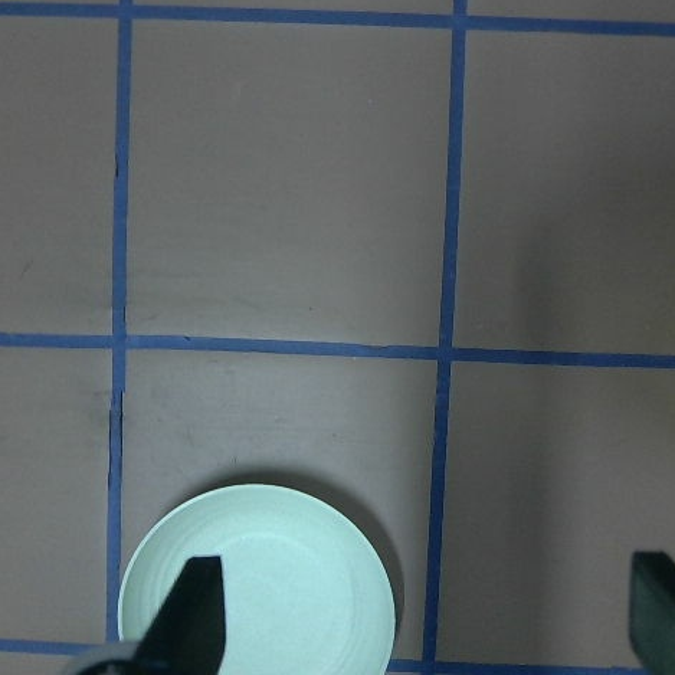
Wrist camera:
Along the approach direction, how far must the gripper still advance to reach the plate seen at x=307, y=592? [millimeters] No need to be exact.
322 millimetres
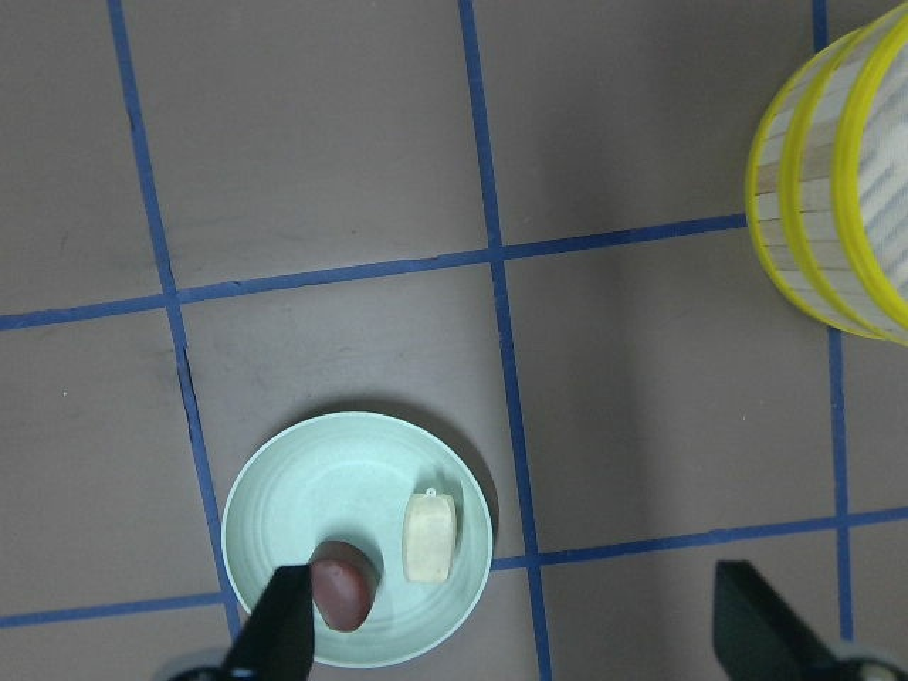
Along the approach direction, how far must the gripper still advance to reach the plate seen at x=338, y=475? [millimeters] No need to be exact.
332 millimetres
